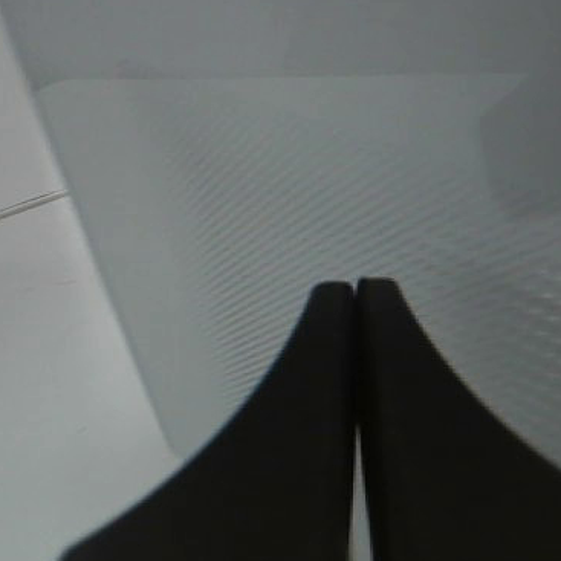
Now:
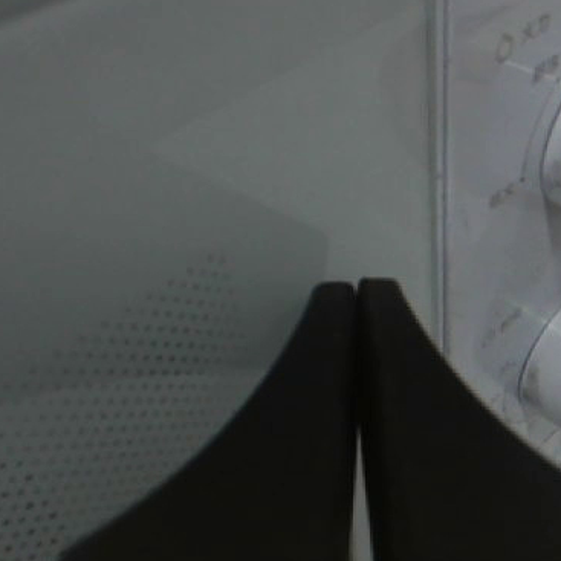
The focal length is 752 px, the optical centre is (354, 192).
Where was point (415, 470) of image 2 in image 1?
on the gripper
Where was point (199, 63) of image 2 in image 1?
out of view
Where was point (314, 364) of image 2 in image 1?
on the gripper
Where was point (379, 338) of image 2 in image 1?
on the gripper
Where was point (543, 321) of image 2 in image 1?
out of view
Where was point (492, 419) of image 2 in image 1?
on the gripper
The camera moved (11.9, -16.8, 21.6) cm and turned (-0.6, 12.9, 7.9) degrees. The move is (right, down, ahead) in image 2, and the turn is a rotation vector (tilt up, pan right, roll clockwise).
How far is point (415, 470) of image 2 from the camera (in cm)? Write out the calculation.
Same point in image 1: it moves with the camera, so can't triangulate
Depth by eye ≈ 6.9 cm
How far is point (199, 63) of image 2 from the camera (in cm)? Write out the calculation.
Same point in image 1: out of view, so can't triangulate
Depth by eye ≈ 9.7 cm
